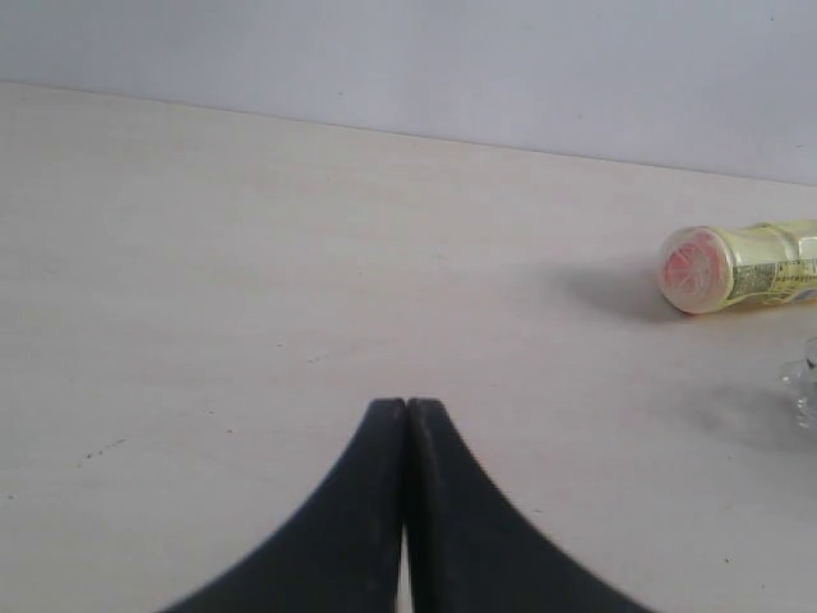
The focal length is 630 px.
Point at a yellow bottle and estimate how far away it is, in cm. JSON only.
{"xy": [741, 267], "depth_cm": 43.3}
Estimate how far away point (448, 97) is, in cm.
64.4
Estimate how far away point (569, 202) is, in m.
0.59
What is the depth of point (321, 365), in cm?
37.3
